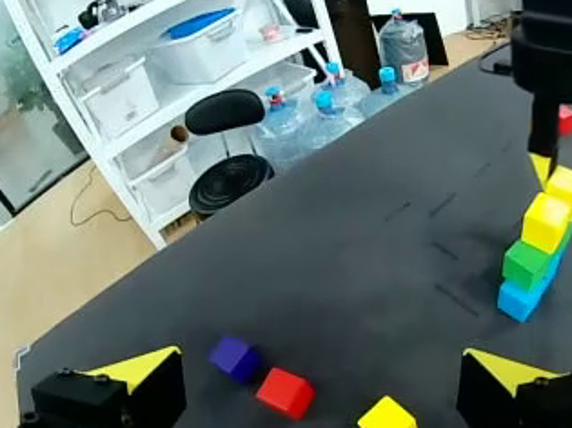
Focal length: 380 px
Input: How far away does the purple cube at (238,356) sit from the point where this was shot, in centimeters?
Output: 31.4
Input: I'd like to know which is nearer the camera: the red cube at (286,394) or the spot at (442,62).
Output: red cube at (286,394)
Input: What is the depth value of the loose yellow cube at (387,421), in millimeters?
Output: 232
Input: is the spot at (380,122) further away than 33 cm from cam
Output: yes
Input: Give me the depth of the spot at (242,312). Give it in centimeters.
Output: 38.4
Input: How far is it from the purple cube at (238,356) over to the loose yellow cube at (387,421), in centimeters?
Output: 14.0
